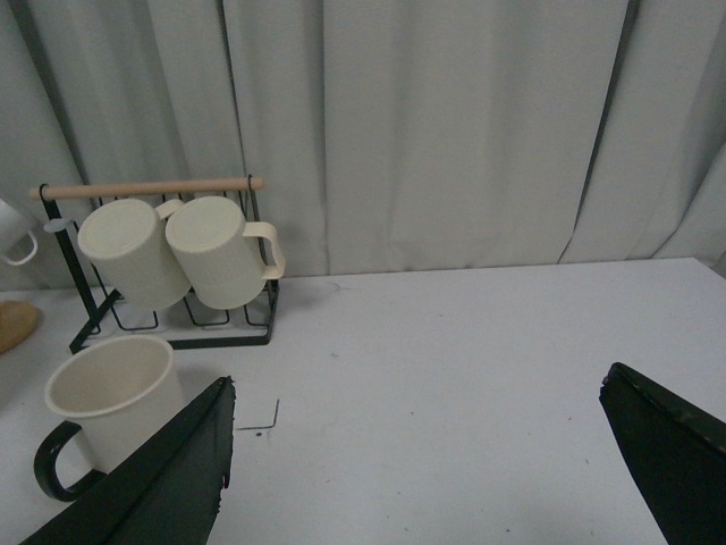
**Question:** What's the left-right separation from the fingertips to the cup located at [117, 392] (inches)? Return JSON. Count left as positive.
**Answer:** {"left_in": 9.2}

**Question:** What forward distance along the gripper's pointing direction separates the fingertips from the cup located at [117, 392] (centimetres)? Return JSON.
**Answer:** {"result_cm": 22.5}

